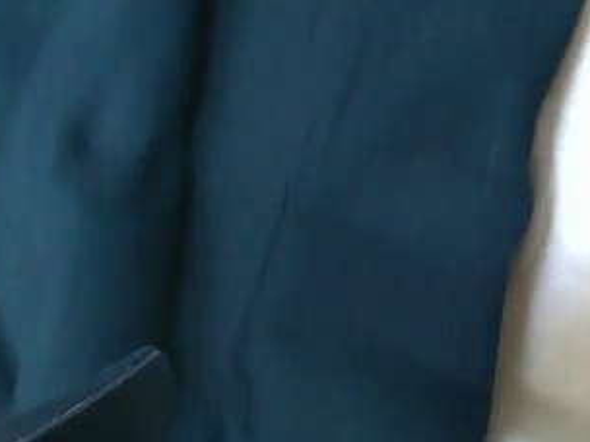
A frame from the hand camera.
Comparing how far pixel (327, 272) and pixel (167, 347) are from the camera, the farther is pixel (167, 347).
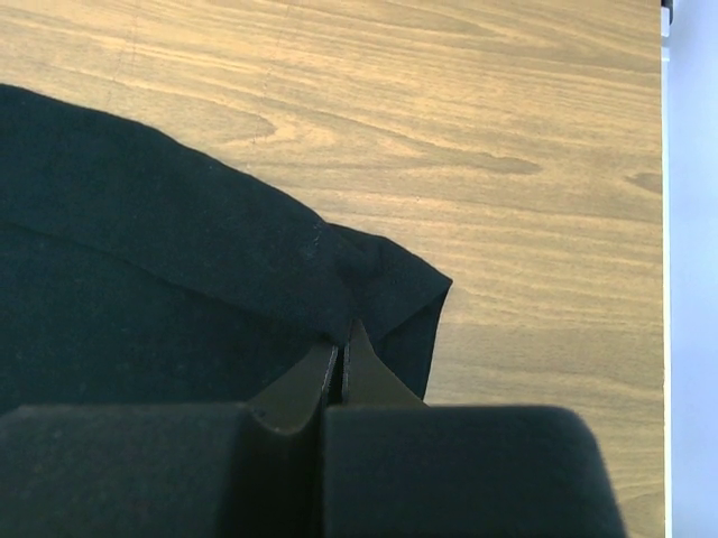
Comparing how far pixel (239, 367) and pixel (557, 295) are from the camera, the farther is pixel (557, 295).
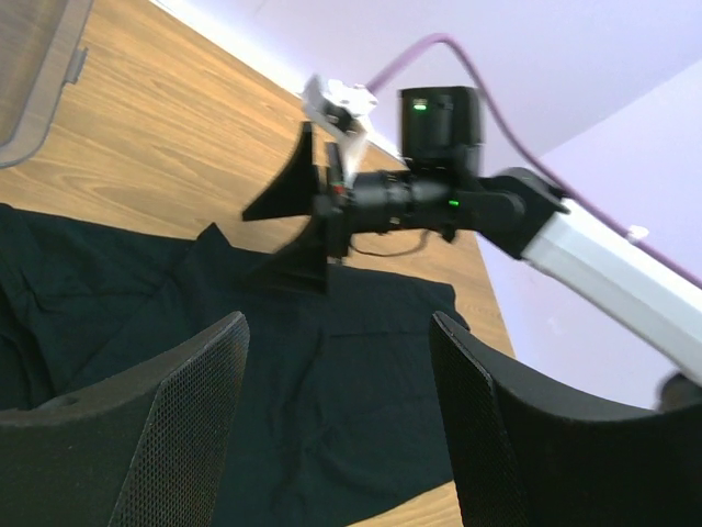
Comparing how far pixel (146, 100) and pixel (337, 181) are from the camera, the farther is pixel (146, 100).
